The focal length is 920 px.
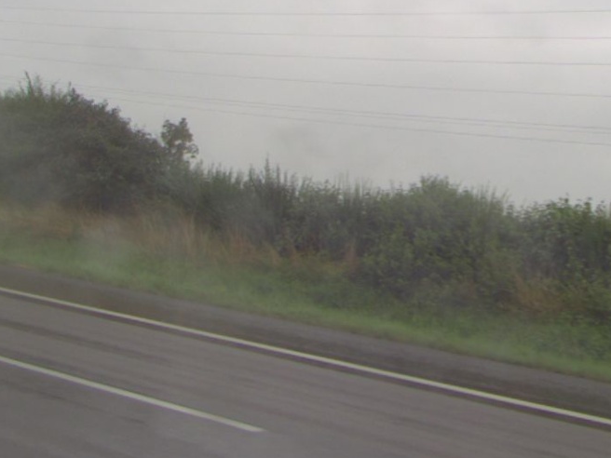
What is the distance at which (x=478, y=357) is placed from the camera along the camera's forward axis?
13944mm

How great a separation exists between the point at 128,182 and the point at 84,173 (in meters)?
2.12

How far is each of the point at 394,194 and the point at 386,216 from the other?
0.61 metres

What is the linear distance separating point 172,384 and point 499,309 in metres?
10.5

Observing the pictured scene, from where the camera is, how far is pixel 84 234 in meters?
24.1

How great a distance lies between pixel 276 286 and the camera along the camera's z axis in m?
19.7

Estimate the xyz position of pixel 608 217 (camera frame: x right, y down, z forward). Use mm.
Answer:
(6359, -226, 18834)

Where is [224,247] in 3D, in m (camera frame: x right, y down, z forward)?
(-1.91, 0.42, 22.42)

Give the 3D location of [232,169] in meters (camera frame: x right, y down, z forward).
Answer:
(-1.91, -1.52, 24.75)

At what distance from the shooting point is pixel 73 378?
7928 mm

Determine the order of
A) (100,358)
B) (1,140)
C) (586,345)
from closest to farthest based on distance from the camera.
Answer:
(100,358) → (586,345) → (1,140)

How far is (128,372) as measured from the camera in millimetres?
8517

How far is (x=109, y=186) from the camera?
25.0 meters

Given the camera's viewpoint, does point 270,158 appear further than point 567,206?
Yes

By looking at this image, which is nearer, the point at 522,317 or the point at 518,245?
the point at 522,317

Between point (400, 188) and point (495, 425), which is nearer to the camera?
point (495, 425)

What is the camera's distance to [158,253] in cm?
2252

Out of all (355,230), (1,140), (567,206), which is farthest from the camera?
(1,140)

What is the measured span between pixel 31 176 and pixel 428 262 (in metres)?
13.5

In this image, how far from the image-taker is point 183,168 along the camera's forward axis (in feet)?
82.6

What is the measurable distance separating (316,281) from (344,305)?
54.3 inches

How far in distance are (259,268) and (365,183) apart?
3.54m

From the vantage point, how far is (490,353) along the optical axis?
45.8ft
